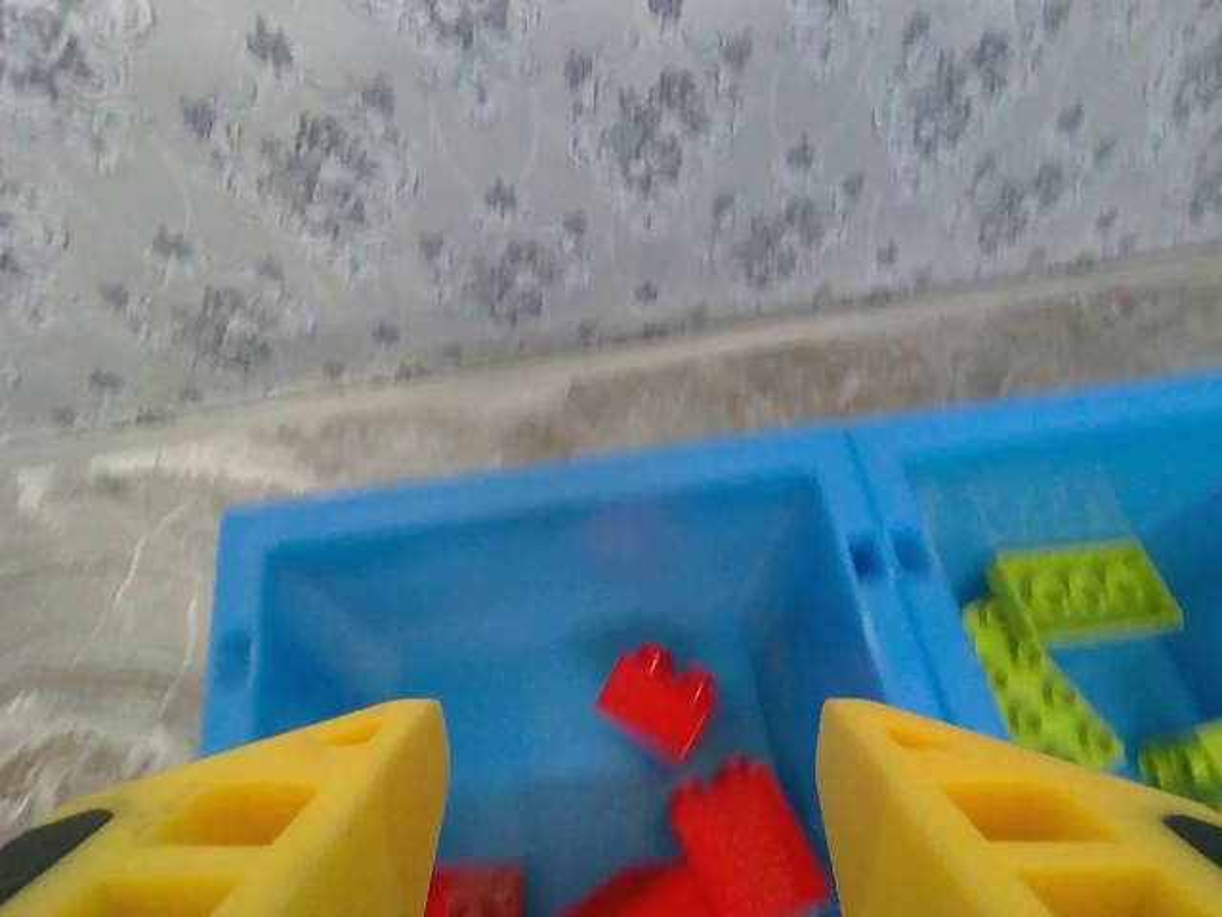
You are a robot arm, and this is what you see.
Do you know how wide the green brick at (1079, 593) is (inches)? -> approx. 1.3 inches
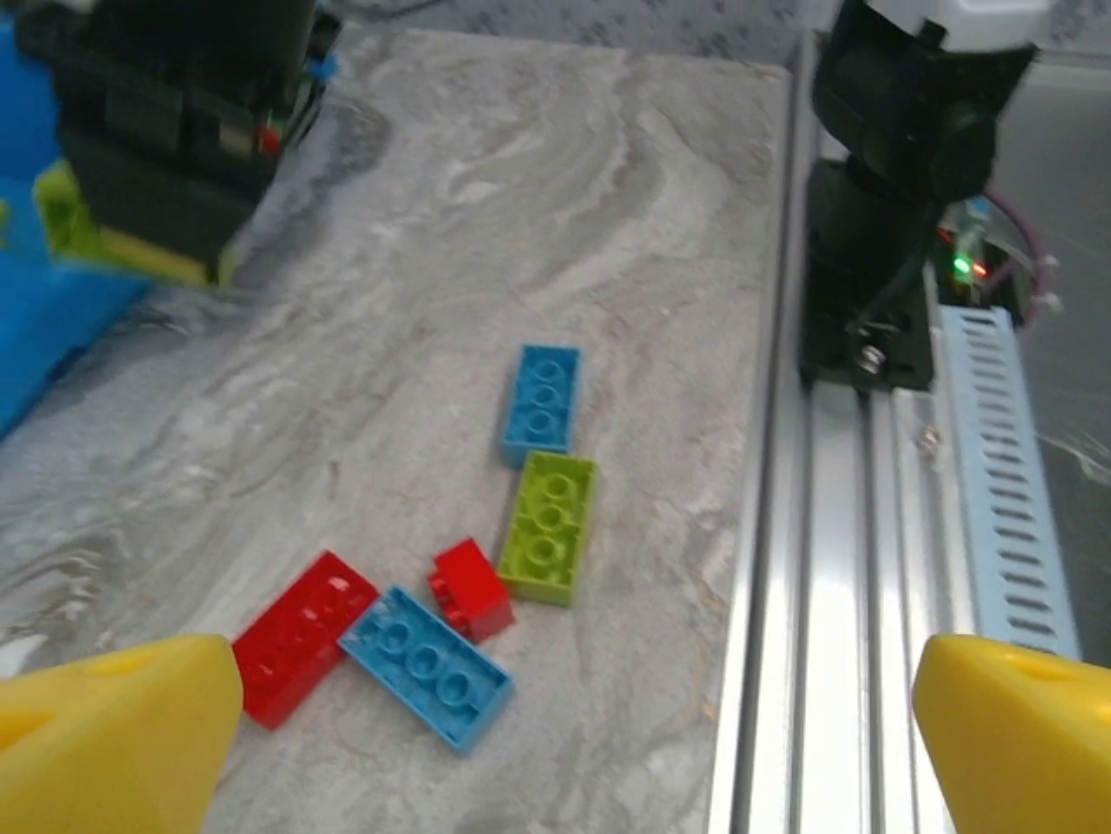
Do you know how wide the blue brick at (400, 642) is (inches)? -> approx. 1.2 inches
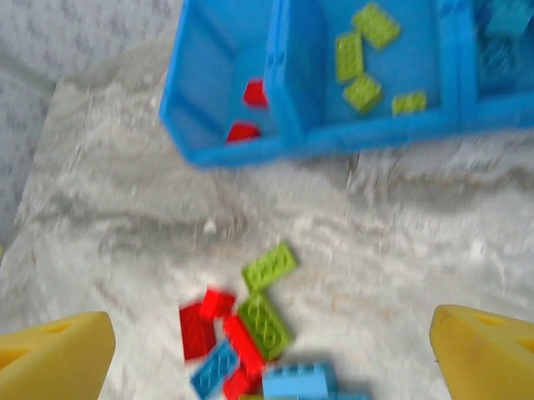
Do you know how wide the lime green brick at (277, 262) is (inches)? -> approx. 1.2 inches
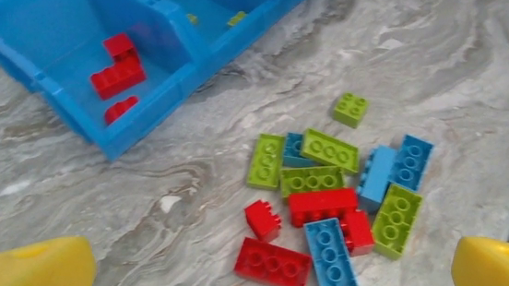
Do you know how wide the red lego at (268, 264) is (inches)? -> approx. 1.3 inches
